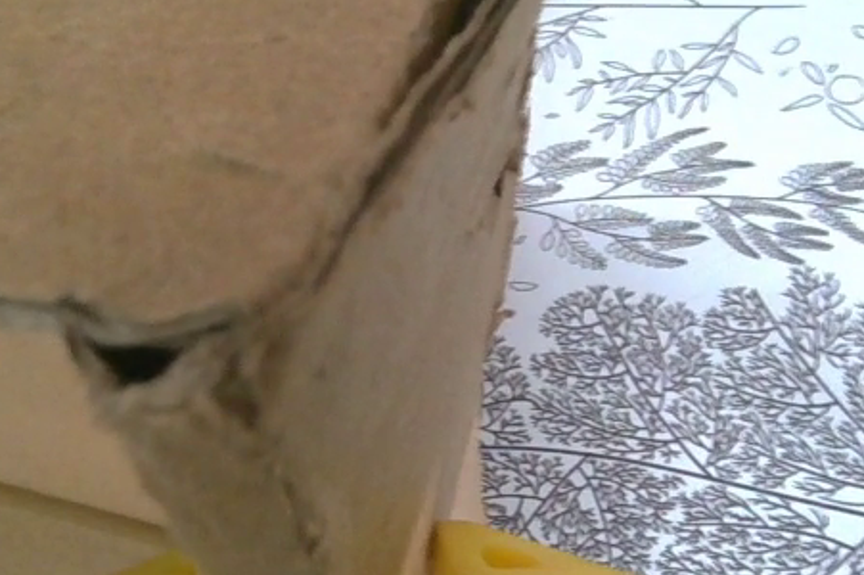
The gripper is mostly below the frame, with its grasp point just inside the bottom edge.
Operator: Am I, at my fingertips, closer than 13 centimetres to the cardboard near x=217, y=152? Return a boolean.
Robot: true
